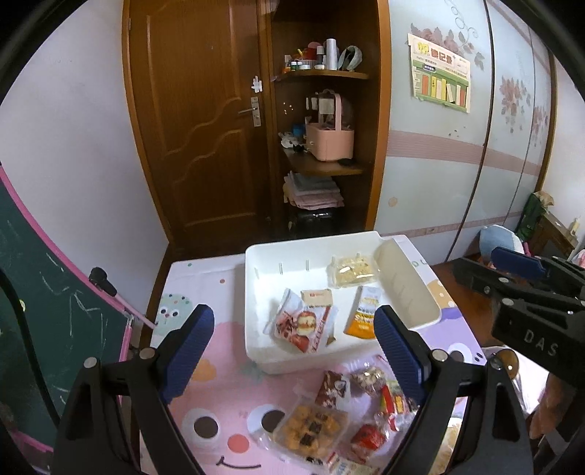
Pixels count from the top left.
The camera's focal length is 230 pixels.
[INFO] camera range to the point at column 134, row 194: 110 cm
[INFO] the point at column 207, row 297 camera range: 46 cm
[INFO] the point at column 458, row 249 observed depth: 133 cm
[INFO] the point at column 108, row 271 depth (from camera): 80 cm
